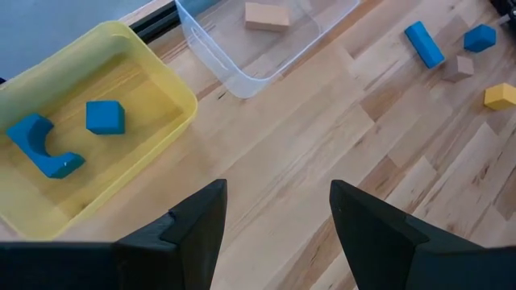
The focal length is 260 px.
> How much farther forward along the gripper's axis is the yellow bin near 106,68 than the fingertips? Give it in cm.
21.4 centimetres from the fingertips.
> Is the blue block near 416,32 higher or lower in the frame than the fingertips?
In the frame, the blue block near 416,32 appears higher than the fingertips.
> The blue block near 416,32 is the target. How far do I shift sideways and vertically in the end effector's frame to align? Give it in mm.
Go 238 millimetres right and 87 millimetres up.
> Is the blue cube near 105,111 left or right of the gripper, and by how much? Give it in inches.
Around 6.7 inches left.
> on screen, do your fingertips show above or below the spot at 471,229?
In the frame, the fingertips are above the spot at 471,229.
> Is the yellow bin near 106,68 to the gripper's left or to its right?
left
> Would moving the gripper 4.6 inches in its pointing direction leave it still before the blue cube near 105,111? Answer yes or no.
yes
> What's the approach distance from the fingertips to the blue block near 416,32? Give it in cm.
The blue block near 416,32: 35.3 centimetres.
